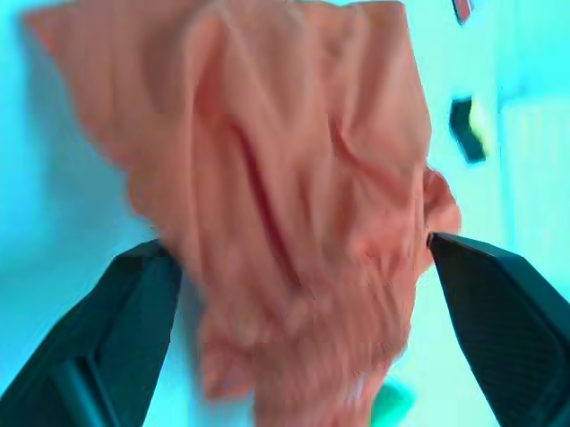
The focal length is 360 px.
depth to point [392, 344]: 11.6 cm
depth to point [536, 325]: 6.2 cm
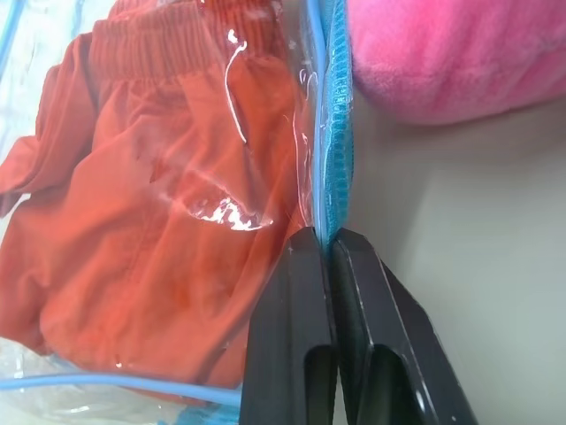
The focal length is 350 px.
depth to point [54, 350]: 15.0 cm
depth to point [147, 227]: 13.5 cm
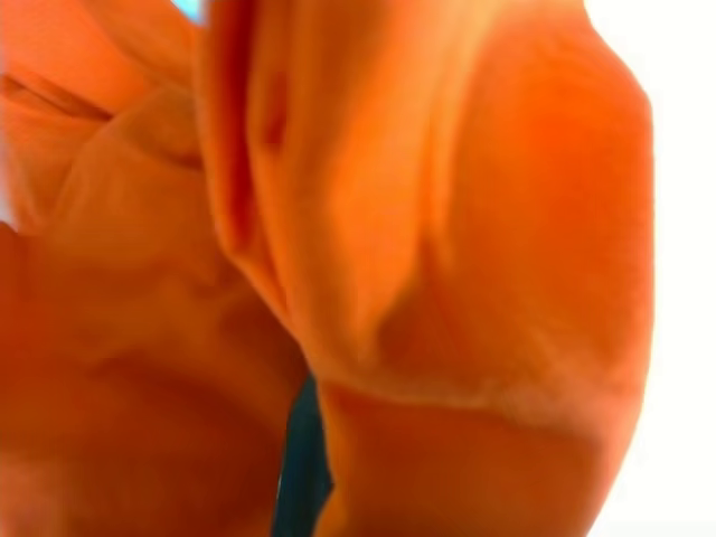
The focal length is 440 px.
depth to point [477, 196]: 9.1 cm
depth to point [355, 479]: 7.8 cm
